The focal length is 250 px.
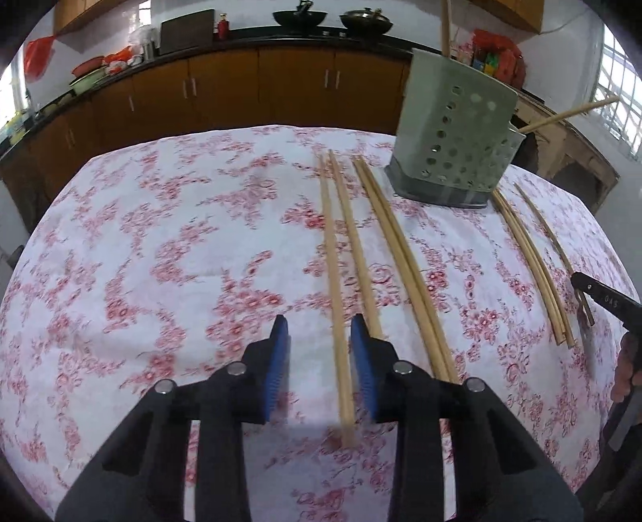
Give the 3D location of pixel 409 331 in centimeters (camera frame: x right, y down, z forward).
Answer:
(5.6, 4.4, 14.3)

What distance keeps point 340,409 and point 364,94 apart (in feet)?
4.63

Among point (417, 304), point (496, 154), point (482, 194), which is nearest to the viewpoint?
point (417, 304)

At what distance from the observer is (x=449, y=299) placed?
0.527 feet

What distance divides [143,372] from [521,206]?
0.46m

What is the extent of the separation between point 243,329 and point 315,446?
0.08m

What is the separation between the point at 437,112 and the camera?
0.16 metres

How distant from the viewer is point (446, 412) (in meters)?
0.06

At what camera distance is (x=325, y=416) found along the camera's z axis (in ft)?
0.36

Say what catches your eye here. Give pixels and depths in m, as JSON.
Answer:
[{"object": "pale green perforated utensil holder", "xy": [453, 131], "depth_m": 0.167}, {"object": "floral tablecloth", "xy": [179, 249], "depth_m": 0.167}]

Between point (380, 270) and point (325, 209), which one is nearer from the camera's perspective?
point (380, 270)

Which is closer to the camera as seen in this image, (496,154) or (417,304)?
(417,304)

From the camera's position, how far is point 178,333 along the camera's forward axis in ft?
0.42

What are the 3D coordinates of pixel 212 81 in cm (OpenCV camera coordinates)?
(-56.4, -94.0, 93.5)

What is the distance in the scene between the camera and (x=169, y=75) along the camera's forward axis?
83.5 cm

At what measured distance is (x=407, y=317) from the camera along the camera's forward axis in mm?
149

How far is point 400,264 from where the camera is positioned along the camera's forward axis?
0.17 m

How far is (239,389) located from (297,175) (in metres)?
0.21
